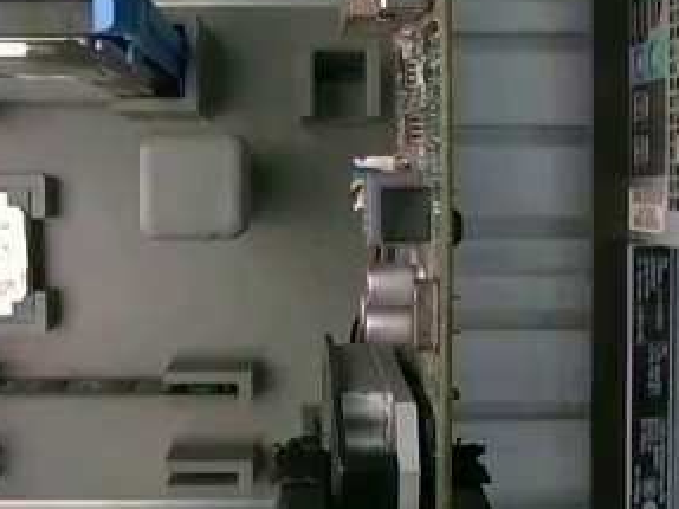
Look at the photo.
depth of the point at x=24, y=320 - 0.382 meters
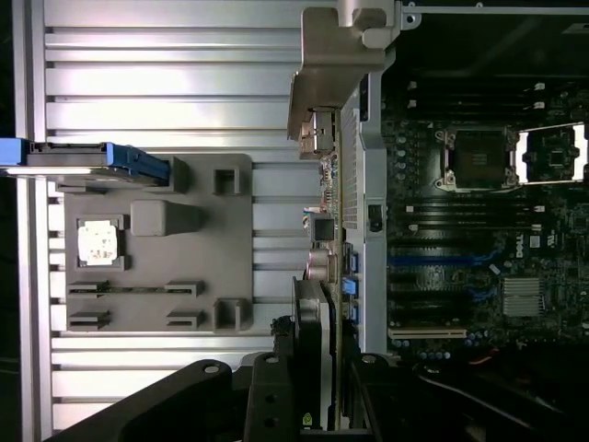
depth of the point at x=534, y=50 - 0.341 meters
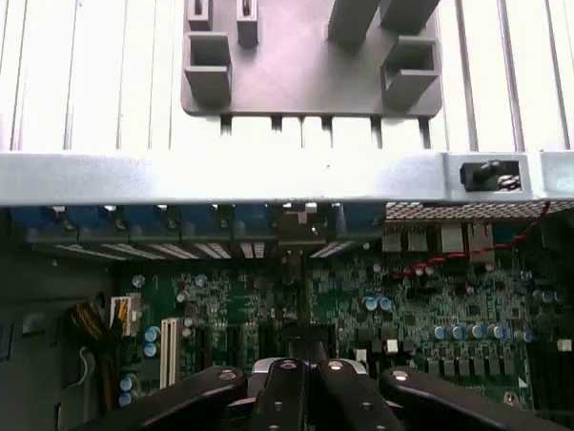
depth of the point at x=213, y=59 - 0.277 meters
